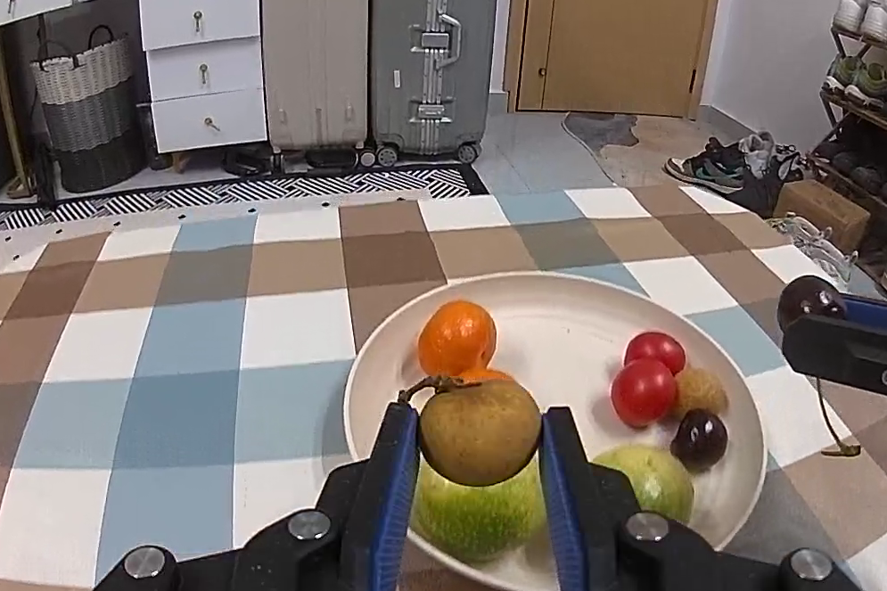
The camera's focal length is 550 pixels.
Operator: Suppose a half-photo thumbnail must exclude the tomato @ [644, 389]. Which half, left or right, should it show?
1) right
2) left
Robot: 2
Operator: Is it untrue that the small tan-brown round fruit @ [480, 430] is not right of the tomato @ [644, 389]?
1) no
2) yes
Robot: 1
